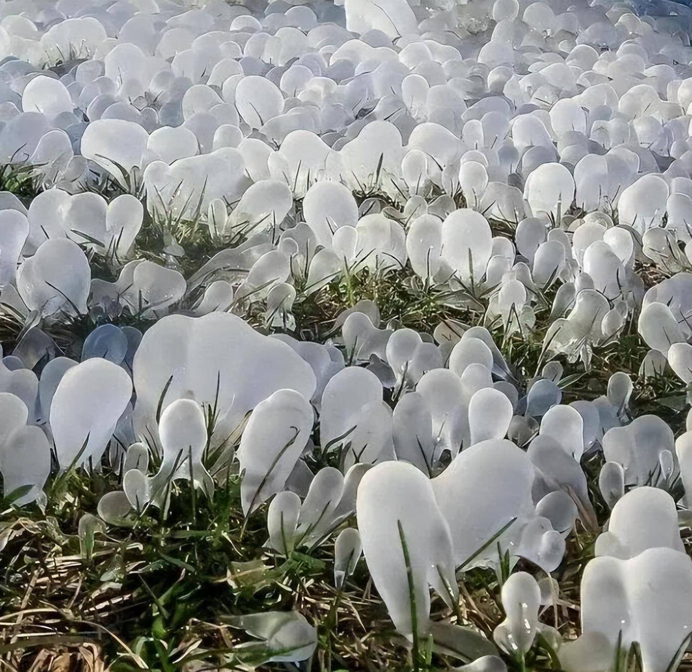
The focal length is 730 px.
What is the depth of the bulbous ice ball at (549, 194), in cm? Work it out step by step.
Endpoints: (554, 162), (555, 219)
Physical span ≈ 8.3 cm
Span in the image = √((555 - 554)² + (219 - 162)²) = 57 px
Distance = focal length × physical span / span in the image = 730 × 8.3 / 57 = 106.3 cm
